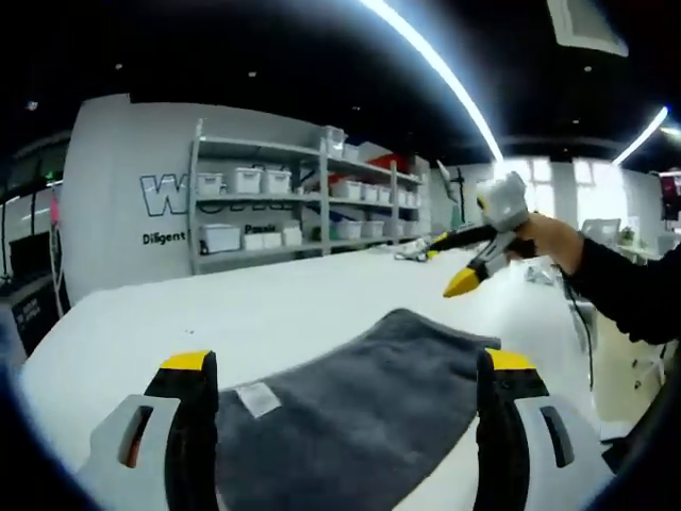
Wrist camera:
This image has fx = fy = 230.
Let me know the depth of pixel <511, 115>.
2.58 m
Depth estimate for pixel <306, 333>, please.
0.39 m
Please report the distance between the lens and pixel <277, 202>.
3.03 m
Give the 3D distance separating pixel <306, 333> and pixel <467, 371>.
0.28 m
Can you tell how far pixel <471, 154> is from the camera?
4.71 m
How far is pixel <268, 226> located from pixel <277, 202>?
0.35 m
